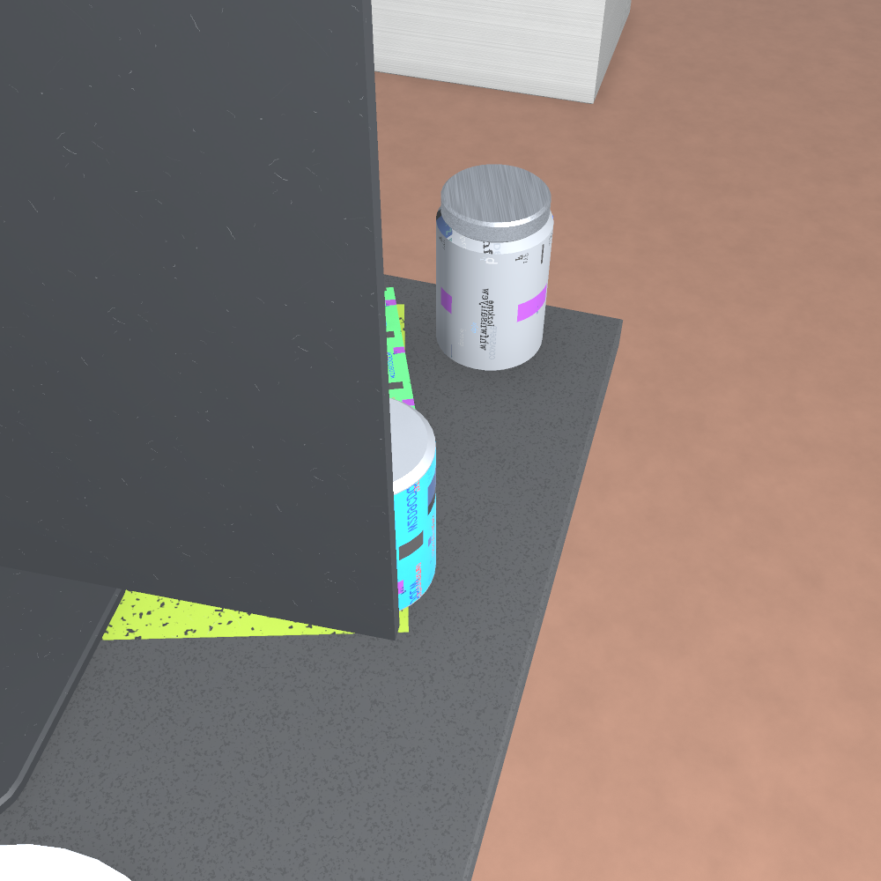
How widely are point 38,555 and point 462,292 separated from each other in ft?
1.07

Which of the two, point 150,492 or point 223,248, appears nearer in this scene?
point 223,248

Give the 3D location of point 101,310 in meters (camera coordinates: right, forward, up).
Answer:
(-0.112, 0.344, 0.043)

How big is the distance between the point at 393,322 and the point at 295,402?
15.09 inches

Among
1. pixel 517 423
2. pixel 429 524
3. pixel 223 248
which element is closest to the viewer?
pixel 223 248

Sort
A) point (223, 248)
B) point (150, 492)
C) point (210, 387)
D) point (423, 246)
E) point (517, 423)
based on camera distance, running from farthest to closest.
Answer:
point (423, 246) > point (517, 423) > point (150, 492) > point (210, 387) > point (223, 248)

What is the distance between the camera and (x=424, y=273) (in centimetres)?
190.1

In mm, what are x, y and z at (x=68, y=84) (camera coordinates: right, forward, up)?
(-101, 283, 97)

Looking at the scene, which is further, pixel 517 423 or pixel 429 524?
pixel 517 423

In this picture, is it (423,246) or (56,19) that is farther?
(423,246)

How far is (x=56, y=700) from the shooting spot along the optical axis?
0.54m

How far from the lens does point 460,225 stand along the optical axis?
651 millimetres

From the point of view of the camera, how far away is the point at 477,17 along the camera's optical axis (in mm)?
2257

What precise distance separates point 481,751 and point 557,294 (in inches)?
55.21

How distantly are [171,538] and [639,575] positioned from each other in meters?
1.09

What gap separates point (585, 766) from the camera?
4.077 ft

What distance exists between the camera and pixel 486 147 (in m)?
2.20

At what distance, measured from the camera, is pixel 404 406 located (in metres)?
0.55

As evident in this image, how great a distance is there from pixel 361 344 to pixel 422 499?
215mm

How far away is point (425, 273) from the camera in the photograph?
190.1 cm

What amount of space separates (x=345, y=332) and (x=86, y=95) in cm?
10.0

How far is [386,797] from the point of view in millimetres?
517

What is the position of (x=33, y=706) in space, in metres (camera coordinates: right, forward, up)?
(-0.211, 0.540, -0.138)
